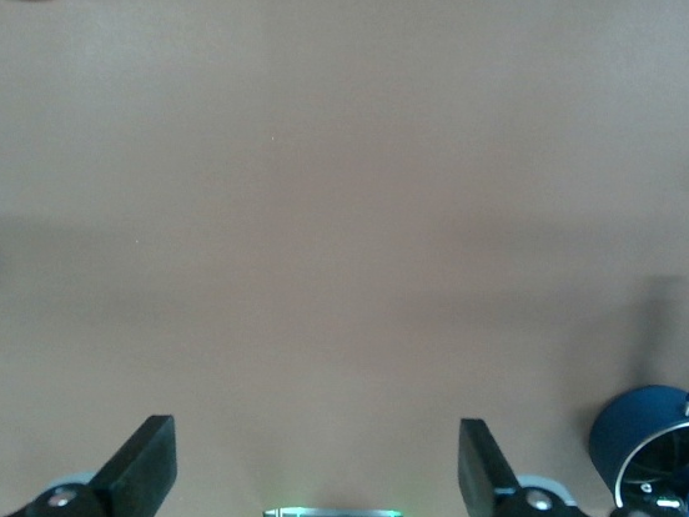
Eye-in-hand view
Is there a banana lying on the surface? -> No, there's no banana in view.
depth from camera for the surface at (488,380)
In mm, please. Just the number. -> 612
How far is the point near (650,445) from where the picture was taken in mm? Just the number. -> 546
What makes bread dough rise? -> Yeast
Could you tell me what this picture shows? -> It shows a mostly bare, pale surface seen from a gripper, with two dark fingers at the bottom edge and part of a round blue object in the lower right corner.
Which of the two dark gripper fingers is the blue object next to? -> The blue object is next to the right finger.
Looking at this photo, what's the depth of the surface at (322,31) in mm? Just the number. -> 496
